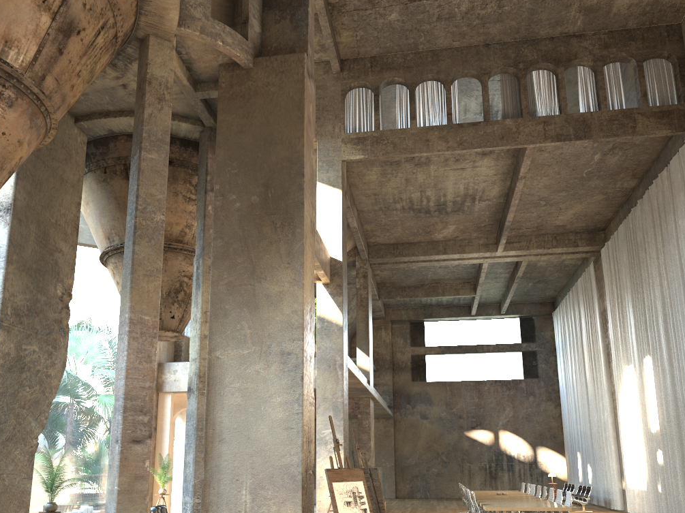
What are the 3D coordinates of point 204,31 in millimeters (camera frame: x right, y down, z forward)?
(-1570, -2524, 7195)

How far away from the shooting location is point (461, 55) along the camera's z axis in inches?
604

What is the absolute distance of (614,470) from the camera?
751 inches

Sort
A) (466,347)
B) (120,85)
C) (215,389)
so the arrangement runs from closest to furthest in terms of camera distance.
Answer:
(215,389) → (120,85) → (466,347)

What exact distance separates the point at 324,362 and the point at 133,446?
25.7 ft

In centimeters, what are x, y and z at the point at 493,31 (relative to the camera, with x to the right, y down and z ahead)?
(357, -525, 1496)

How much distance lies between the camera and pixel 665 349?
48.9 feet

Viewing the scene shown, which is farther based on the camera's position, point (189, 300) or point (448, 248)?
point (448, 248)

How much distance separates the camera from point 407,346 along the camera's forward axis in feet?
98.3

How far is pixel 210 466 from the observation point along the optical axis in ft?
20.1

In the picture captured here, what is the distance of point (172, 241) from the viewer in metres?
9.33

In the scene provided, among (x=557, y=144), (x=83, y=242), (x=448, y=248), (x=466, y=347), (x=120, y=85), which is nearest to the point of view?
(x=120, y=85)

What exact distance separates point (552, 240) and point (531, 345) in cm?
968

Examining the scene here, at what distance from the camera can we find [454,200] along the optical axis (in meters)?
18.4

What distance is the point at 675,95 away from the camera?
573 inches

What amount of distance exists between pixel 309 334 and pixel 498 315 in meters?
24.2

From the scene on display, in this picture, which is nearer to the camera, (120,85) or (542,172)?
(120,85)

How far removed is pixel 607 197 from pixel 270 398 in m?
15.2

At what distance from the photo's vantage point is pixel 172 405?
555 inches

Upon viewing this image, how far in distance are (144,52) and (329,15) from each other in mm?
8068

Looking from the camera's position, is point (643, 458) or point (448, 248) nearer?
point (643, 458)

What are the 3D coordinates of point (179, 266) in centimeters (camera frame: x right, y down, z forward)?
(-255, 16, 943)

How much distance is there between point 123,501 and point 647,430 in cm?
1516
